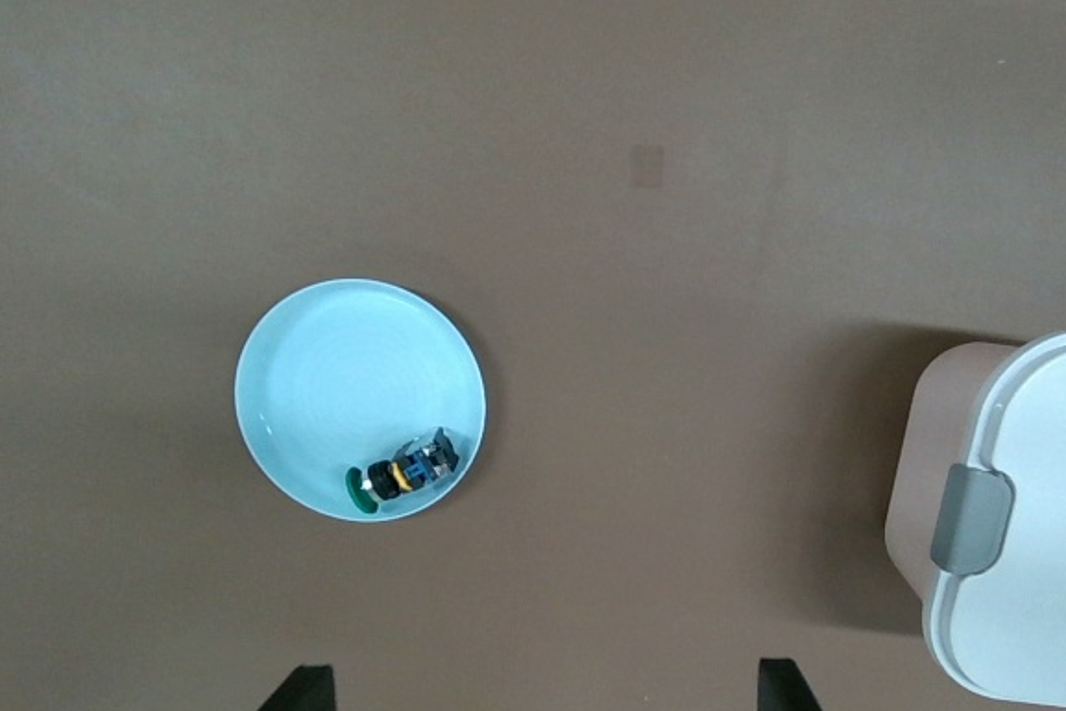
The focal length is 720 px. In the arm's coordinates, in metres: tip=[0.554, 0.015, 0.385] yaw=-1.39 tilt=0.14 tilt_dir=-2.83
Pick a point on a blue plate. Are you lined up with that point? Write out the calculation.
Blue plate: at (355, 368)
Going straight down, the gripper lands at: (573, 370)
Offset right in the picture ≈ -0.165 m
Offset up in the picture ≈ 0.007 m
Picture right, in the arm's axes = (cos(yaw), sin(yaw)) = (cos(-1.39), sin(-1.39)) = (0.180, -0.984)
Picture up, in the arm's axes = (-sin(yaw), cos(yaw)) = (0.984, 0.180)
Move = offset right × picture right + offset up × picture up = -0.165 × (0.180, -0.984) + 0.007 × (0.984, 0.180) = (-0.023, 0.164) m
Goal = tip + move = (0.554, 0.015) + (-0.023, 0.164) = (0.531, 0.179) m
Length of the move = √((-0.023)² + 0.164²) = 0.166 m
Lined up (within 0.02 m)? 0.166 ≥ 0.02, so no
